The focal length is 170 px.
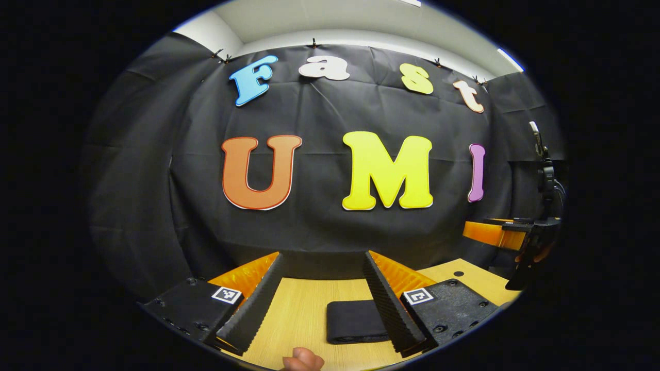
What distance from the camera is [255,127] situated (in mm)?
566

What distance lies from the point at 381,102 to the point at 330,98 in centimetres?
22.1

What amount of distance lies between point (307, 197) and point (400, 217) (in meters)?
0.370

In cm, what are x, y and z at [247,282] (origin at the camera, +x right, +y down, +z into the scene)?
(-5.1, 6.7, 7.9)

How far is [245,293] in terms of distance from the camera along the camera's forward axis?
65mm

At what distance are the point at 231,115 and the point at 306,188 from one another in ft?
1.615

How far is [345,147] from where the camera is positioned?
59.1cm

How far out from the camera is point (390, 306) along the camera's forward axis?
6.1 cm

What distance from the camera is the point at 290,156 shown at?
577 mm

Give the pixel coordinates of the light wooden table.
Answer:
(298, 314)

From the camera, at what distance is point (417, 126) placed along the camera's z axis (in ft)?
1.962

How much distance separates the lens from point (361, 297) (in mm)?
540

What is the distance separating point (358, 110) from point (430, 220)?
0.588 m

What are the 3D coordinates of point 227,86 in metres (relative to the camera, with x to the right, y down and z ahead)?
(-0.516, -0.589, 0.563)

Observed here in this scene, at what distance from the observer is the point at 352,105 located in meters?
0.588
